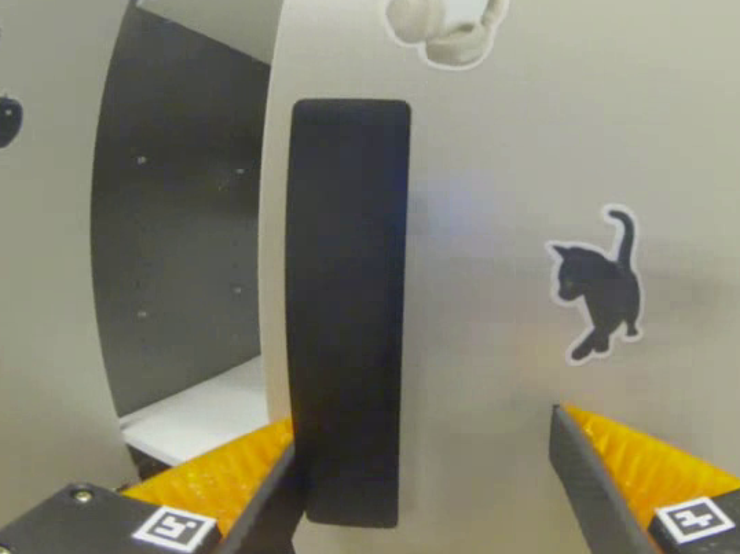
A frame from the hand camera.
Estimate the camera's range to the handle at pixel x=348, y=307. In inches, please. About 4.5 inches.
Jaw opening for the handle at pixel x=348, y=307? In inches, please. 1.2 inches wide.
